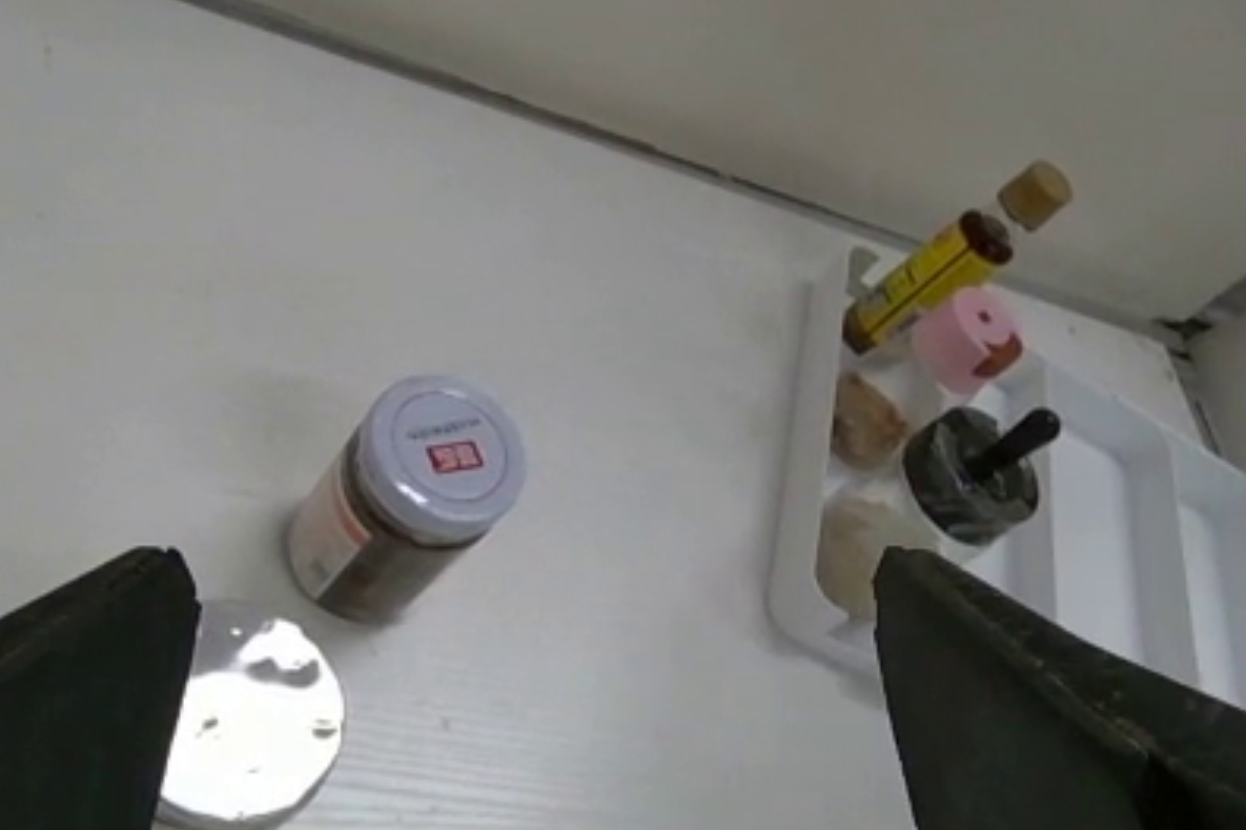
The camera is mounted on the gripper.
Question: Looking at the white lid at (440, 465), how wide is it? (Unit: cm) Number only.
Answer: 5.8

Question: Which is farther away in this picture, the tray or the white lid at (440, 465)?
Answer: tray

